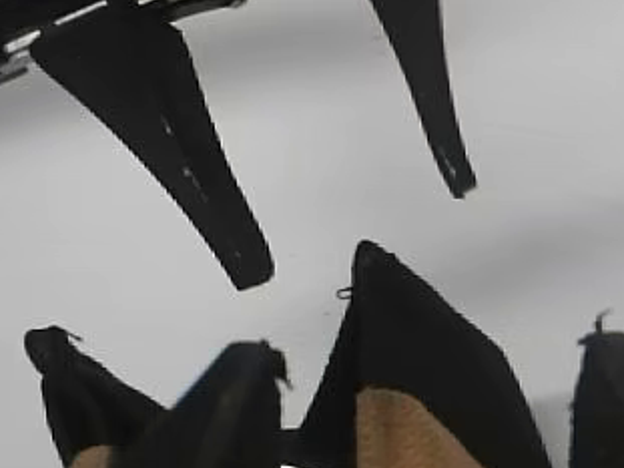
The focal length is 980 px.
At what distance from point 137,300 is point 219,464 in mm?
410

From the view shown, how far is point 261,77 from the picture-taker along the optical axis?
556mm

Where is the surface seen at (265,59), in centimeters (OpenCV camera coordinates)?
(-2.6, -9.9, 56.2)

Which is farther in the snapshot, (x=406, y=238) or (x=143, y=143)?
(x=406, y=238)

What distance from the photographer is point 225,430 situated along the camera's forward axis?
96 mm

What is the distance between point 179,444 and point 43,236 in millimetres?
454

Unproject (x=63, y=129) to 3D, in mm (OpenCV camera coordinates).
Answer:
(-136, -58, 568)

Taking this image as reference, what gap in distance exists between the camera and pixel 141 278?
19.74 inches

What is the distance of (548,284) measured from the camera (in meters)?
0.446

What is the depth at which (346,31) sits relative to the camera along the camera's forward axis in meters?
0.561

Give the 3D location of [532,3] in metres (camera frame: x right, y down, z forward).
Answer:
(0.123, -0.130, 0.541)

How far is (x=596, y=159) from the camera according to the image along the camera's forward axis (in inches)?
18.74

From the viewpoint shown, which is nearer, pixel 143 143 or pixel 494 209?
pixel 143 143

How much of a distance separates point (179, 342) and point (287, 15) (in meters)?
0.211

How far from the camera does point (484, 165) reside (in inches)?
19.27

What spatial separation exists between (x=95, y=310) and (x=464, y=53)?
234 millimetres

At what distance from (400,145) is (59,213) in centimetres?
18.1

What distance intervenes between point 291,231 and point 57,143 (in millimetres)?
153

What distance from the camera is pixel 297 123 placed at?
53.1 cm

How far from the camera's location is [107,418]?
9.80 inches
